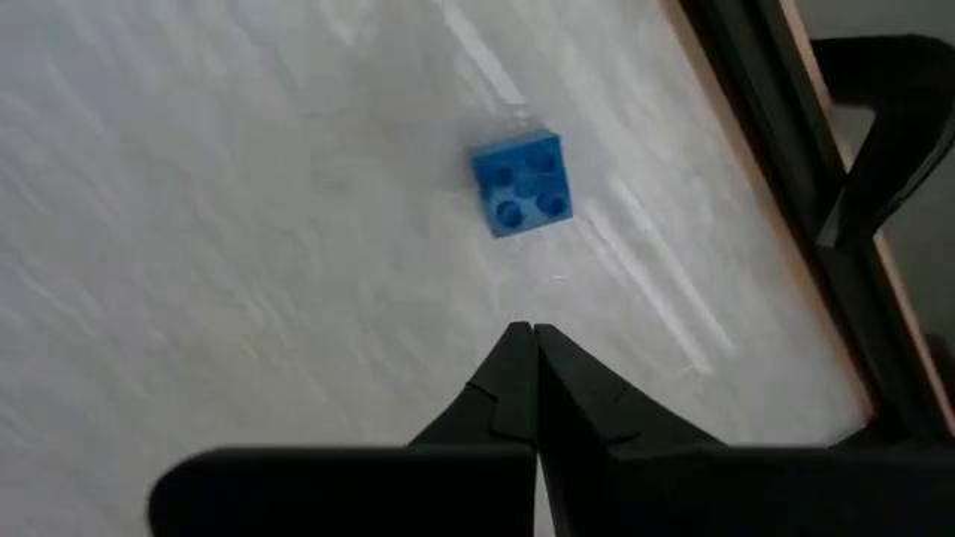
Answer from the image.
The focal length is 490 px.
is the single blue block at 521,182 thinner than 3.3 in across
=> yes
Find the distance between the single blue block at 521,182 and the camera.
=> 19.0 cm
